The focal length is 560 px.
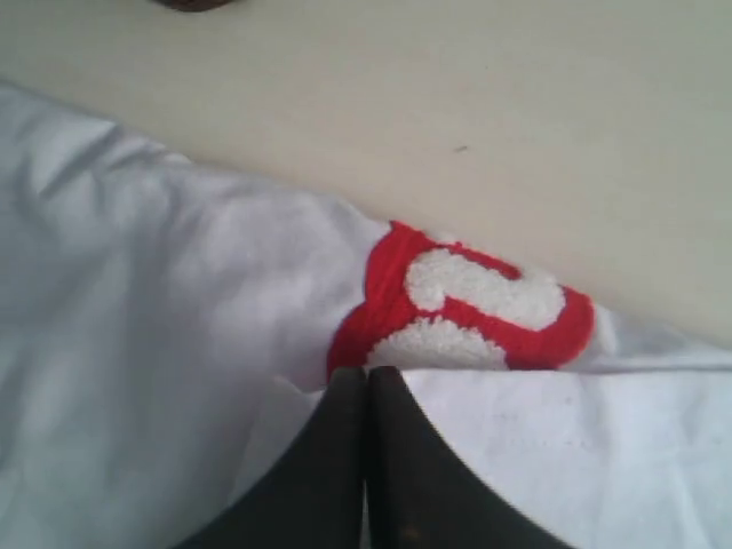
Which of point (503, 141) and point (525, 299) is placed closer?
point (525, 299)

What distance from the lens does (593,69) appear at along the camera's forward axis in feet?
0.726

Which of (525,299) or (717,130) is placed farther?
(717,130)

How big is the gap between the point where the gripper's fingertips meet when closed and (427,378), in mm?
38

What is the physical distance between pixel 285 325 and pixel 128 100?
11.2 centimetres

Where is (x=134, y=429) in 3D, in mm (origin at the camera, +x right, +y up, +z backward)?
(-76, -58, -187)

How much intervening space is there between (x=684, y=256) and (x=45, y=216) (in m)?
0.231

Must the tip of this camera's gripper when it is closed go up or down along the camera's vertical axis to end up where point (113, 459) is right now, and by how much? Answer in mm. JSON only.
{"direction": "down", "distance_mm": 35}

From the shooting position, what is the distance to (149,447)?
18.5cm

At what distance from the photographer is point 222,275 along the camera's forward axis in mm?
192

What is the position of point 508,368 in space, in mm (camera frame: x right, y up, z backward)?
(40, -33, -158)

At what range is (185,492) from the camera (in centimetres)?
18.0

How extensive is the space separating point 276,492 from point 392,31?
19.6 centimetres

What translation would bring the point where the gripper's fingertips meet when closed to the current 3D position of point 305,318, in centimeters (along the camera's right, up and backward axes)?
(-1.7, 1.2, -5.3)

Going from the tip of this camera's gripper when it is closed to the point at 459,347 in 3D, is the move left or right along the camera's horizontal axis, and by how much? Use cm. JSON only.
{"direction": "right", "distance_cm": 2.7}

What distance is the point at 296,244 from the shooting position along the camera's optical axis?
0.597ft

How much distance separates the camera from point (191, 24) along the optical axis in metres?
0.226

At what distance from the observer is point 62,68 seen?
0.726ft

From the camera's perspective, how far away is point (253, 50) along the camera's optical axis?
0.733 ft

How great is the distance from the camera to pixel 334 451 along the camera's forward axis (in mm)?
83

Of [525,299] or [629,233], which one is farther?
[629,233]

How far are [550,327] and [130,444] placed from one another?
138 millimetres

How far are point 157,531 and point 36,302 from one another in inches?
3.46

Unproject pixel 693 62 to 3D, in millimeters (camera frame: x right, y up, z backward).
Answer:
(128, 74, -222)

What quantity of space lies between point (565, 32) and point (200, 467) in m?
0.208
